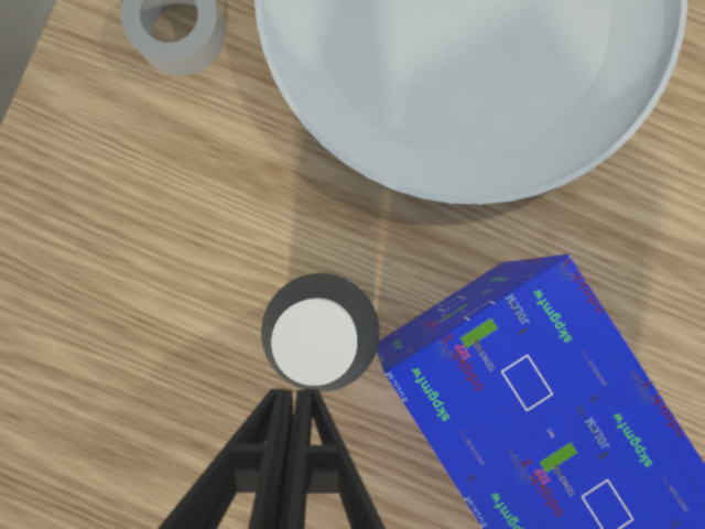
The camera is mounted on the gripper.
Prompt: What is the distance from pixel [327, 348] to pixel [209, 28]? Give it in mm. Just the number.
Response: 197

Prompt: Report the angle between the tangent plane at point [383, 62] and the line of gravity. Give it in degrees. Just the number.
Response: 90

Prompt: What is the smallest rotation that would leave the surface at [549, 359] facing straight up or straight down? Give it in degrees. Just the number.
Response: 0

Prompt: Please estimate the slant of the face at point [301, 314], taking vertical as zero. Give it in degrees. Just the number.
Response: 90

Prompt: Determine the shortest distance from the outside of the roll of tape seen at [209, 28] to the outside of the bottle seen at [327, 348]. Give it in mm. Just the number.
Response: 138

